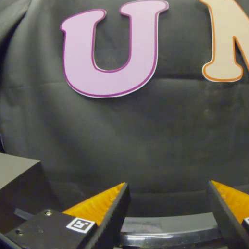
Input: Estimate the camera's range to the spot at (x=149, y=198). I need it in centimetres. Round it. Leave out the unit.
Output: 35
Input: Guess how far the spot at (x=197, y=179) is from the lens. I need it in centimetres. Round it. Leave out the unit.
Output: 32
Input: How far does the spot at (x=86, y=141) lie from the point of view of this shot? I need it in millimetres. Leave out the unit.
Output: 352
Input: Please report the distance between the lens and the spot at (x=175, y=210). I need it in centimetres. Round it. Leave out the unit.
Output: 35
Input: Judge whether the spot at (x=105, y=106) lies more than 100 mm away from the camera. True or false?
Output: True.
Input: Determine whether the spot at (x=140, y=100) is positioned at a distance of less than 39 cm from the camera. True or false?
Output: True.
